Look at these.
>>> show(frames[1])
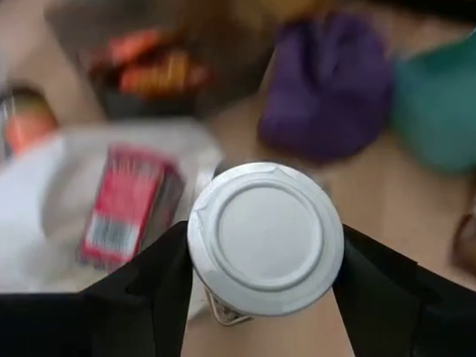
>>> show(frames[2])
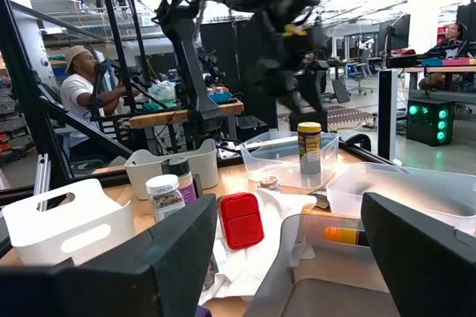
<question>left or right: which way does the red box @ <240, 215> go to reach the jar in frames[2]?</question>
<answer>left</answer>
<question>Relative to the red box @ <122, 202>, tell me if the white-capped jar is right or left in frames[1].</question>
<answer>right</answer>
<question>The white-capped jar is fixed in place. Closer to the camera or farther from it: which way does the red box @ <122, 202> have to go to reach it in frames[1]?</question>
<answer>closer</answer>
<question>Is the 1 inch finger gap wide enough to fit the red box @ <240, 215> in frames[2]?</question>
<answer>no</answer>
